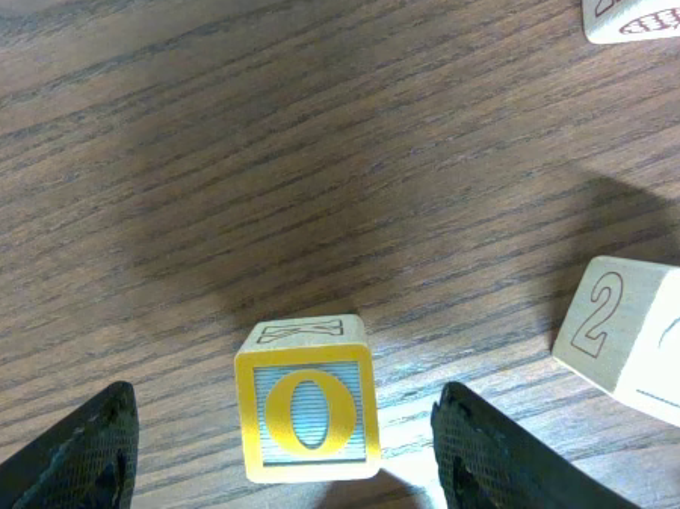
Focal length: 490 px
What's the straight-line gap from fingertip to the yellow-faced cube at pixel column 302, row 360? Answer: Estimated at 1.3 cm.
